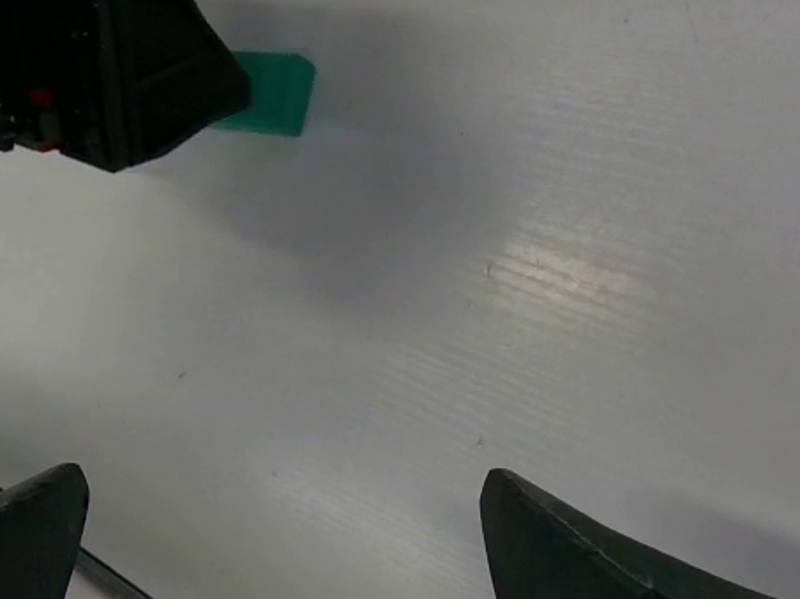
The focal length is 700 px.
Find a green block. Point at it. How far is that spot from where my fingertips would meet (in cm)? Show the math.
Where the fingertips would meet: pixel (279, 483), depth ≈ 14.9 cm
Green block: pixel (281, 76), depth ≈ 28.1 cm
Forward = object depth - fingertip depth = 28.1 - 14.9 = 13.2 cm
Right of the fingertips ≈ -0.5 cm
Down from the fingertips ≈ -14.8 cm
Straight-line distance = √(forward² + right² + down²) = √(13.2² + (-0.5)² + (-14.8)²) = 19.8 cm
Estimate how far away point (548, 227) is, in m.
0.238
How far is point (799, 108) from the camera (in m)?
0.200
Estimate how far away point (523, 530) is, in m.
0.119
